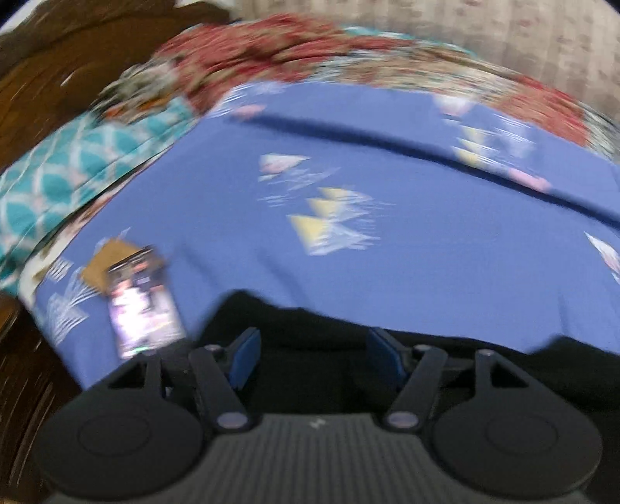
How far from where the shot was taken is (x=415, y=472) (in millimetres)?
44

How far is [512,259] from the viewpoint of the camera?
29.7 centimetres

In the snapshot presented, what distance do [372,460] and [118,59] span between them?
41.78 inches

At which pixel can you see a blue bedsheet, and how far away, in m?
(388,252), 0.303 m

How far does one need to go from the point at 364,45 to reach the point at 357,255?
3.084 feet

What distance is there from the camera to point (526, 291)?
264mm

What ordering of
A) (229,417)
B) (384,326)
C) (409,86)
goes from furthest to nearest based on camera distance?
(409,86), (384,326), (229,417)

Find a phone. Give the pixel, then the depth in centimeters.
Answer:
[143,310], 24.5 centimeters

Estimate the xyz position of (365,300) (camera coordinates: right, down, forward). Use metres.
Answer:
(0.044, 0.030, 0.261)

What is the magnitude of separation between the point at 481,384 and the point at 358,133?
50.7cm

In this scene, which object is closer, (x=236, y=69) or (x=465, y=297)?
(x=465, y=297)

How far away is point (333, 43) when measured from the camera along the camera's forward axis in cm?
65.3

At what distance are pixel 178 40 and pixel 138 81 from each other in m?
0.317

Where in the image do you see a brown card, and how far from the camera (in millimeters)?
[105, 264], 289 millimeters

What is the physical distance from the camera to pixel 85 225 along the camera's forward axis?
365 mm

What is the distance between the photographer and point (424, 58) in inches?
27.83

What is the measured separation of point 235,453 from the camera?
0.049 meters

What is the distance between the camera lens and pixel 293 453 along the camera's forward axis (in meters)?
0.050

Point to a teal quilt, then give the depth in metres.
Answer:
(78, 167), 0.404 metres

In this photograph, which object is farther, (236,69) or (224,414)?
(236,69)

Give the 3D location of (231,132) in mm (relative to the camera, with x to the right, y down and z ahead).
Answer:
(-181, -282, 540)
